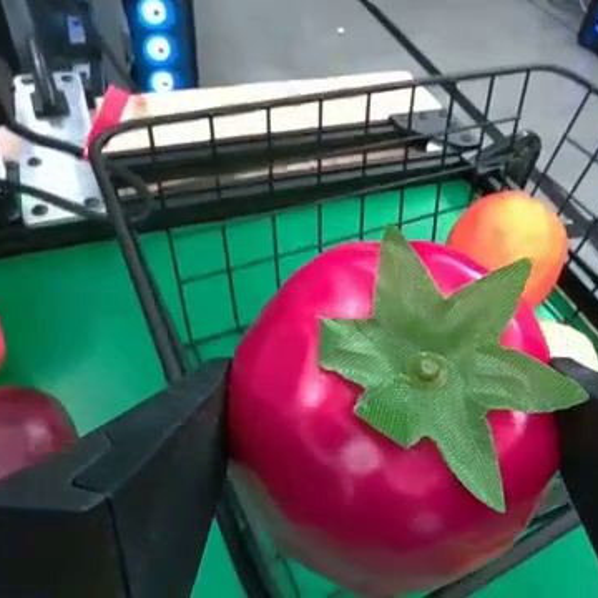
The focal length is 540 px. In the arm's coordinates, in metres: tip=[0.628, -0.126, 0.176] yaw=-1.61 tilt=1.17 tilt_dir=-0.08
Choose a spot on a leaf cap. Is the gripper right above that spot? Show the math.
Leaf cap: at (429, 366)
Going straight down, the gripper lands at: (402, 386)
Error right in the picture ≈ 0.000 m
Error up in the picture ≈ -0.010 m (measured parallel to the ground, though from here the point appears above the landing spot)
Picture right, in the arm's axes = (cos(yaw), sin(yaw)) = (cos(-1.61), sin(-1.61)) = (-0.039, -0.999)
Picture up, in the arm's axes = (-sin(yaw), cos(yaw)) = (0.999, -0.039)
Move = error right * picture right + error up * picture up = 0.000 * (-0.039, -0.999) + (-0.010) * (0.999, -0.039) = (-0.010, 0.000) m
Goal = tip + move = (0.628, -0.126) + (-0.010, 0.000) = (0.618, -0.126) m
Distance to move = sqrt((-0.010)^2 + 0.000^2) = 0.010 m
Lined up (within 0.02 m)? 0.010 < 0.02, so yes
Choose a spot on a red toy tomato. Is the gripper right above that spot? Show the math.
Red toy tomato: at (379, 414)
Going straight down, the gripper lands at: (402, 386)
Error right in the picture ≈ -0.007 m
Error up in the picture ≈ -0.018 m
Picture right, in the arm's axes = (cos(yaw), sin(yaw)) = (cos(-1.61), sin(-1.61)) = (-0.039, -0.999)
Picture up, in the arm's axes = (-sin(yaw), cos(yaw)) = (0.999, -0.039)
Move = error right * picture right + error up * picture up = -0.007 * (-0.039, -0.999) + (-0.018) * (0.999, -0.039) = (-0.018, 0.008) m
Goal = tip + move = (0.628, -0.126) + (-0.018, 0.008) = (0.610, -0.118) m
Distance to move = sqrt((-0.018)^2 + 0.008^2) = 0.01970 m
Lined up (within 0.02 m)? 0.01970 < 0.02, so yes
